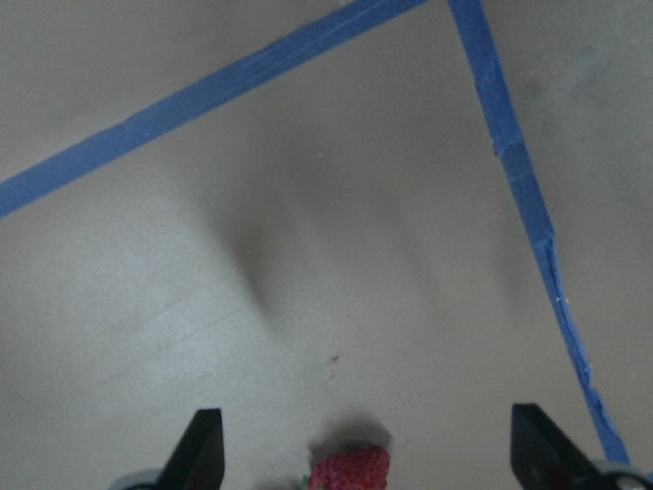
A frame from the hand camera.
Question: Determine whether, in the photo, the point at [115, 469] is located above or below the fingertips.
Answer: below

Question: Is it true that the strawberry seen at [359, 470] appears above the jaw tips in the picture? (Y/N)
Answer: N

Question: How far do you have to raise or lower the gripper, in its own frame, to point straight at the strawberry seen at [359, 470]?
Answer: down by 3.1 cm

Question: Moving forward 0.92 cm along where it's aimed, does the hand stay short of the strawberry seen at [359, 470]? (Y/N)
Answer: Y

